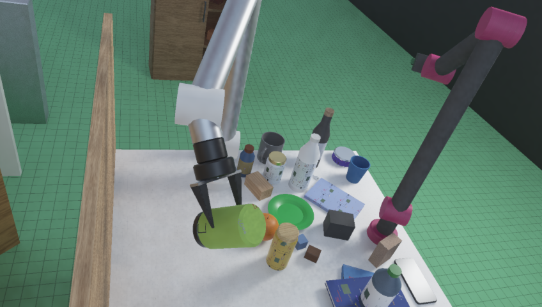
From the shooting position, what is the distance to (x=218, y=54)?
0.818 metres

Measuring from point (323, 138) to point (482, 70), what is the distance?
0.550 meters

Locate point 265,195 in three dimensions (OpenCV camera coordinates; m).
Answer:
(-0.017, 0.130, 1.245)

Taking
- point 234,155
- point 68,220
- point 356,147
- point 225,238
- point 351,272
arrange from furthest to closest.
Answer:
point 356,147, point 68,220, point 234,155, point 351,272, point 225,238

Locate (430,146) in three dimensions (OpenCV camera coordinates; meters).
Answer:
(0.404, -0.017, 1.016)

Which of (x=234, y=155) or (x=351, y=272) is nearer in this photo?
(x=351, y=272)

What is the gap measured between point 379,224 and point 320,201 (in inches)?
7.67

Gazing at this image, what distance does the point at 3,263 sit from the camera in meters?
1.625

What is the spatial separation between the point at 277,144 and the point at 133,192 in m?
0.513

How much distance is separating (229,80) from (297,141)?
170.9 centimetres

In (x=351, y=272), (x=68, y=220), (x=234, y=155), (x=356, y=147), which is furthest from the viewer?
(x=356, y=147)

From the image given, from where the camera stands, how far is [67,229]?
71.35 inches

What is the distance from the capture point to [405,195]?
1.106 m

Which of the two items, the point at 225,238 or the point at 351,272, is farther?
the point at 351,272

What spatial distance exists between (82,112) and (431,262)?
86.62 inches

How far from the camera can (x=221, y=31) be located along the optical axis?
83.8 centimetres

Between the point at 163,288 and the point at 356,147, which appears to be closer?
the point at 163,288

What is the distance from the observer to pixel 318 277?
1075mm

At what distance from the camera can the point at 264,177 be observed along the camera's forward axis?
1.301m

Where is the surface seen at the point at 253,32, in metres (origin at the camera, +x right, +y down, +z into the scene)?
(-0.043, -0.298, 0.986)

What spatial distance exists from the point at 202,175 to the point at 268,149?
581 mm

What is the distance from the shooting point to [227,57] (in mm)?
827

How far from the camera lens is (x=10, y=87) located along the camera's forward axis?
2112mm
